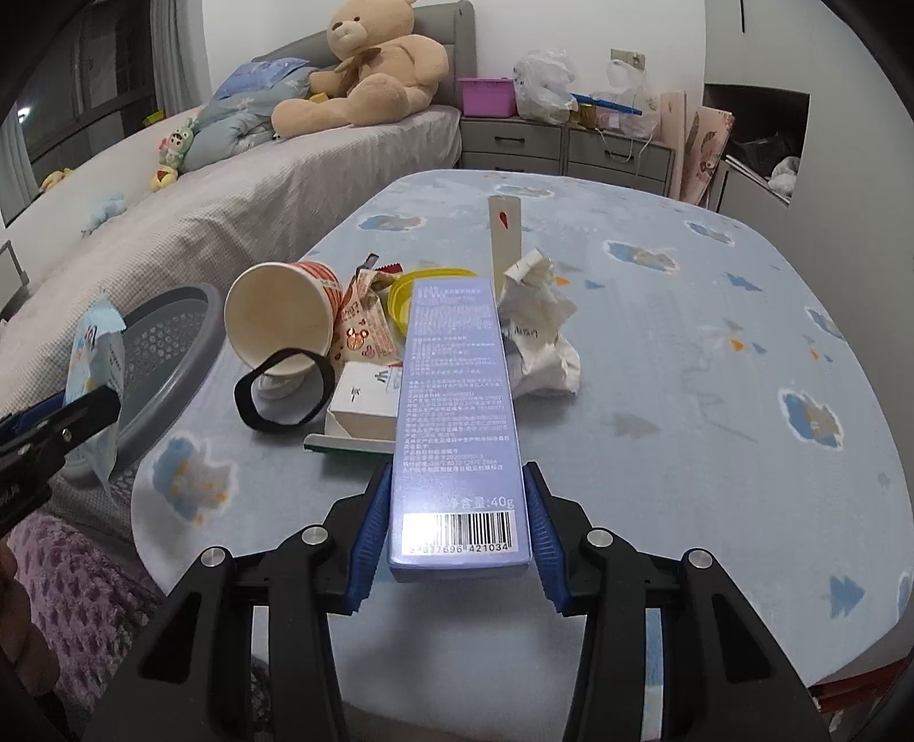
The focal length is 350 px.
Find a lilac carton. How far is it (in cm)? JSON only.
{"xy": [458, 505], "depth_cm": 9.7}
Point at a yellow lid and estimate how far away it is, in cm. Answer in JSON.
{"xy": [401, 292], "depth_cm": 26.2}
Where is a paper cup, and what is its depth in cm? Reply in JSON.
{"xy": [277, 305], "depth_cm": 18.4}
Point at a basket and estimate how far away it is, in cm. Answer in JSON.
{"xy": [490, 99], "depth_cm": 111.5}
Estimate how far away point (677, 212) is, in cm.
44.1
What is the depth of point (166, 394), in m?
0.197
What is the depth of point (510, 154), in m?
1.284
